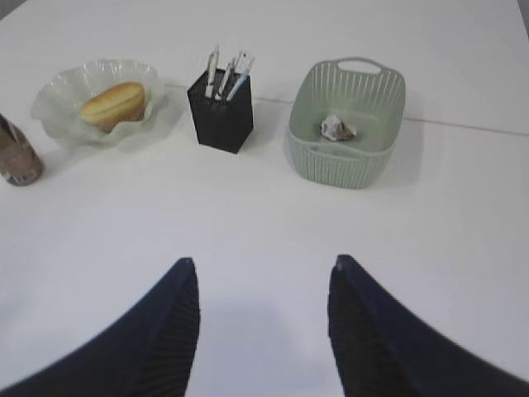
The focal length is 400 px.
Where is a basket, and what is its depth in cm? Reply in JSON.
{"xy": [368, 101], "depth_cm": 69.3}
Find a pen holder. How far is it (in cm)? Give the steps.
Pixel: (223, 121)
Opposite edges: (192, 114), (252, 110)
Apparent size = sqrt((252 - 192)^2 + (114 - 110)^2) = 60 px
True size: about 9.6 cm
Depth = focal length * true size / apparent size = 400 * 9.6 / 60 = 64.0 cm
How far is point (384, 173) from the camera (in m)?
0.619
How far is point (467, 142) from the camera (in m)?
0.653
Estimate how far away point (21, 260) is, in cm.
54.5
